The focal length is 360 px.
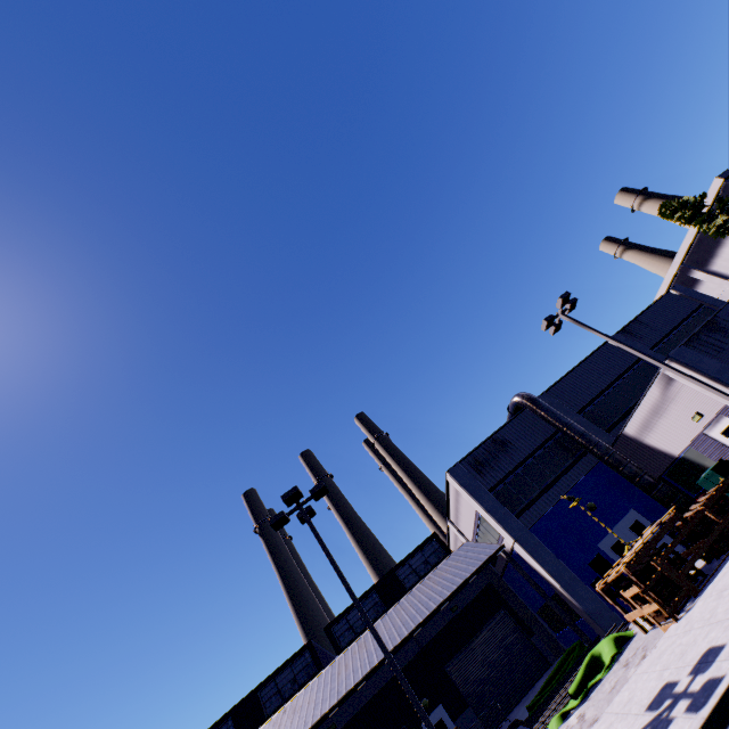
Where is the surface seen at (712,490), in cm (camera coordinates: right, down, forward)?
(1216, 440, 1273)

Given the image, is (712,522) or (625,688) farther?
(712,522)

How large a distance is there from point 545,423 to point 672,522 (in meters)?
11.3

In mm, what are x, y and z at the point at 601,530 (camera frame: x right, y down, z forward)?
(12196, 8511, 18719)

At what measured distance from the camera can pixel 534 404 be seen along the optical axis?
23.0 meters

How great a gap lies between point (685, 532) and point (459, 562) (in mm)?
13806

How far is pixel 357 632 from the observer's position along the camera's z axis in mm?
26250

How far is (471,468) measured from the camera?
870 inches

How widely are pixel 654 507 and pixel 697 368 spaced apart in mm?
8588

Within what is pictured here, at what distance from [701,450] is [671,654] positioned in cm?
1164

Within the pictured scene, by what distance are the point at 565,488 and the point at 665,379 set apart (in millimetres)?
7796

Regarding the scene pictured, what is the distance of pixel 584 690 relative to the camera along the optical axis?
1271cm

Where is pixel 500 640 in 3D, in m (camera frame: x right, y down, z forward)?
(8.34, 16.93, 22.34)

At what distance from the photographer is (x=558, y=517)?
19.5m

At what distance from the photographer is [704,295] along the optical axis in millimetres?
27906

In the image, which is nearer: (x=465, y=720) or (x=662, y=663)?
(x=662, y=663)

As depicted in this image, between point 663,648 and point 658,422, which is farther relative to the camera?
point 658,422

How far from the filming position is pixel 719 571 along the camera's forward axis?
10.6 m

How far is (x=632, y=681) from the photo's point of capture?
955cm

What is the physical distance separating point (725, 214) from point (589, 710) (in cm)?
3225

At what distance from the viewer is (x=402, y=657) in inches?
882

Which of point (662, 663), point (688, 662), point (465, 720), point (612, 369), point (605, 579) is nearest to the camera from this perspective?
point (688, 662)

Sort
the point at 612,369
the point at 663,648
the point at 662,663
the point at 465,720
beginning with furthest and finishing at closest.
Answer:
the point at 612,369
the point at 465,720
the point at 663,648
the point at 662,663
